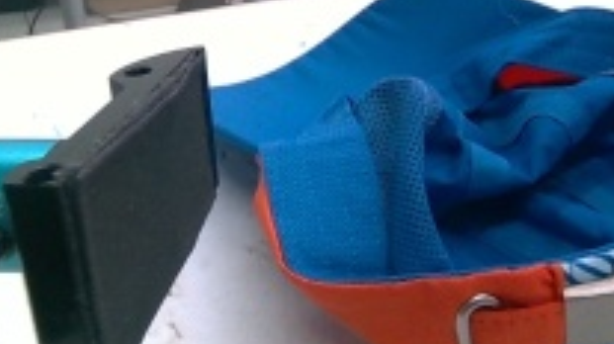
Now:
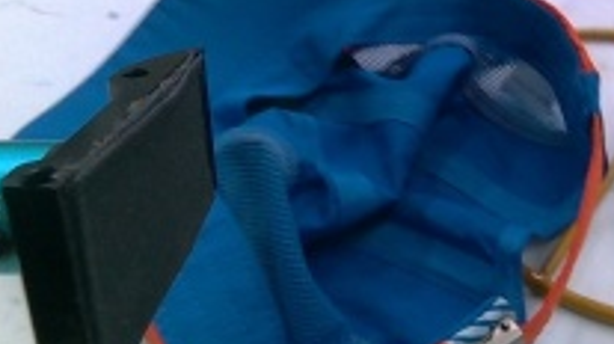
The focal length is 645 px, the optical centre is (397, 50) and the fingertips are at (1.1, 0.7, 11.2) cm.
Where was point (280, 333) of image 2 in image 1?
[381, 253]
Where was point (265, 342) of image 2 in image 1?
[366, 254]
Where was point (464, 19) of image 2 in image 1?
out of view
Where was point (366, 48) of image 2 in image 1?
[528, 68]
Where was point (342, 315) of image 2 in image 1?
[448, 256]
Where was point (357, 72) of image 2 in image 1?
[515, 91]
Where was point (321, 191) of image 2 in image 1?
[455, 153]
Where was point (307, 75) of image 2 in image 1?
[464, 98]
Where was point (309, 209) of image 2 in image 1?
[440, 167]
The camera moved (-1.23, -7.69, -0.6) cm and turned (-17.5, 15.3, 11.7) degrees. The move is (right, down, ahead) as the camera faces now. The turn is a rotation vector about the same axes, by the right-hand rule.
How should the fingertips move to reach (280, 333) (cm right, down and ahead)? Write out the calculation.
Same point in image 1: (381, 253)
Lens distortion: small
With the camera's turn undone = (381, 253) rotated by (17.5, -15.3, -11.7) degrees = (230, 70)
Disparity in y = 70 - 333 = -263 px
Pixels from centre = 70 - 50 = 20 px
Depth = (focal length * move down - pixels from centre * move ahead) / disparity = (645 * (-7.69) - 20 * (-0.6)) / (-263) = (-4960.05 - (-12)) / (-263) = -4948.05 / (-263) = 18.8 cm
Right of the camera = (x - centre x) * depth / focal length = (280 - 397) * 18.8 / 645 = -3.4 cm
Down from the camera = (y - centre y) * depth / focal length = (333 - 50) * 18.8 / 645 = 8.2 cm
Offset = (right, down, depth) - fingertips = (-3.4, 8.2, 18.8) - (1.1, 0.7, 11.2) = (-4.5, 7.5, 7.6) cm
Between the fingers? no
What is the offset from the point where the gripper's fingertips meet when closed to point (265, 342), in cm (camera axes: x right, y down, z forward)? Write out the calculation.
Same point in image 1: (366, 254)
Lens distortion: small
With the camera's turn undone = (366, 254) rotated by (17.5, -15.3, -11.7) degrees = (215, 75)
Disparity in y = 75 - 342 = -267 px
Pixels from centre = 75 - 50 = 25 px
Depth = (focal length * move down - pixels from centre * move ahead) / disparity = (645 * (-7.69) - 25 * (-0.6)) / (-267) = (-4960.05 - (-15)) / (-267) = -4945.05 / (-267) = 18.5 cm
Right of the camera = (x - centre x) * depth / focal length = (265 - 397) * 18.5 / 645 = -3.8 cm
Down from the camera = (y - centre y) * depth / focal length = (342 - 50) * 18.5 / 645 = 8.4 cm
Offset = (right, down, depth) - fingertips = (-3.8, 8.4, 18.5) - (1.1, 0.7, 11.2) = (-4.9, 7.7, 7.3) cm
Between the fingers? no
